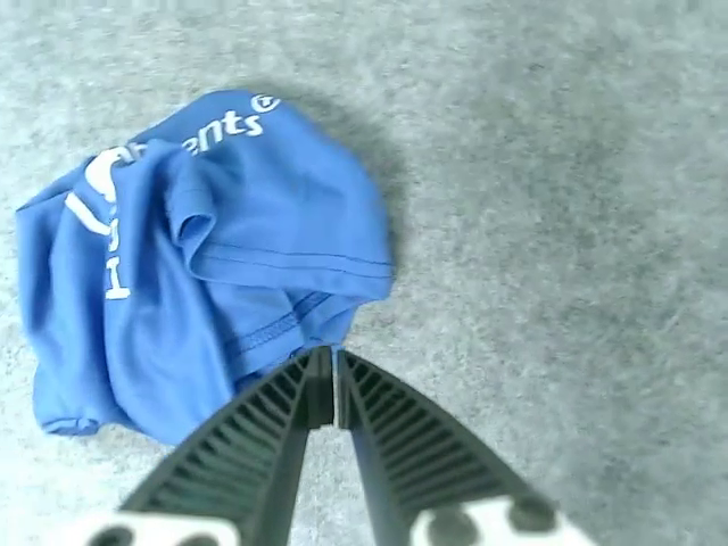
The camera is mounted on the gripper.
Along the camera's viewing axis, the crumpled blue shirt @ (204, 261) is 22.3 centimeters out.
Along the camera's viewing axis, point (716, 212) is 25.3 centimeters out.
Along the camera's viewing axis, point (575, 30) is 25.4 centimeters out.
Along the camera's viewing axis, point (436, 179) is 26.3 centimeters out.
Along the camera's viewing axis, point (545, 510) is 7.5 centimeters out.
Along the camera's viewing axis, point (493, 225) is 26.2 centimeters out.
